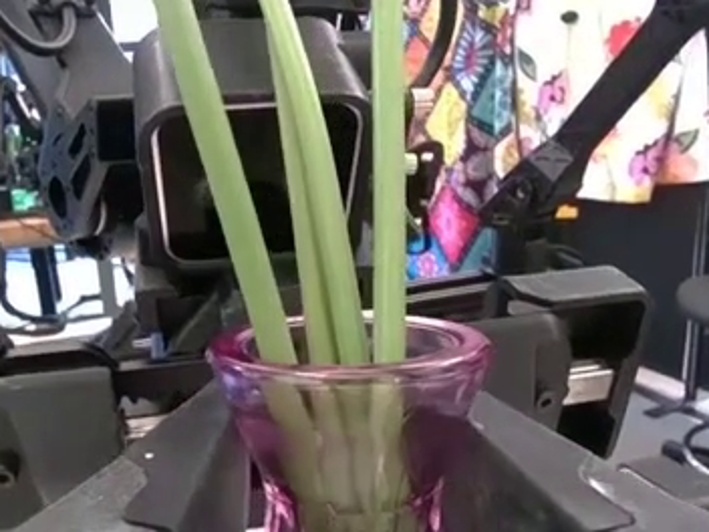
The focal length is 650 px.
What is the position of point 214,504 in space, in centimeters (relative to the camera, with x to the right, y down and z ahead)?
(-1.6, 2.7, 7.0)

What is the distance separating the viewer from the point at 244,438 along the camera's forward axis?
0.281ft

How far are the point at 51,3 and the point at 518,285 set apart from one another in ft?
0.886

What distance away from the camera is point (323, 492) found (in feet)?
0.269

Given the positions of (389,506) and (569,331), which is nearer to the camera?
(389,506)

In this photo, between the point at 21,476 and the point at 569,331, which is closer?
the point at 21,476

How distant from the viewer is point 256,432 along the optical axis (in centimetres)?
8.3

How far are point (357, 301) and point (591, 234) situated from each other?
2596 mm

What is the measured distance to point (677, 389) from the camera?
2332 mm

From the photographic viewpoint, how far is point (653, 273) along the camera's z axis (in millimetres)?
2339

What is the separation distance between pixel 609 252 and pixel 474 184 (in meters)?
0.705

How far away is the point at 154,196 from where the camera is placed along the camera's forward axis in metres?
0.135

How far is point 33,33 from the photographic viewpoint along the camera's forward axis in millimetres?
313

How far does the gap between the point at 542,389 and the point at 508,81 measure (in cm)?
272.2

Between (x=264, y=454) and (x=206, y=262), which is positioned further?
(x=206, y=262)

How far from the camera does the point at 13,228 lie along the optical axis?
165.0cm

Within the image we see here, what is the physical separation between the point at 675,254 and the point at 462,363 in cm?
240.1

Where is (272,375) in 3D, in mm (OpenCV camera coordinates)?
(-10, 14, 80)

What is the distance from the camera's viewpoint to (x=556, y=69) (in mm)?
2494

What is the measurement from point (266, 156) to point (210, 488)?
3.48 inches

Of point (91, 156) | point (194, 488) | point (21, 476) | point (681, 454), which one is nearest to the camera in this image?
point (194, 488)

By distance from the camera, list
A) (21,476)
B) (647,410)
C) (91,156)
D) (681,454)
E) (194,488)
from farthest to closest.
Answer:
1. (647,410)
2. (681,454)
3. (91,156)
4. (21,476)
5. (194,488)

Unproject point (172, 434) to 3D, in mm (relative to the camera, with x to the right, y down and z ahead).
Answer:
(-23, 21, 78)
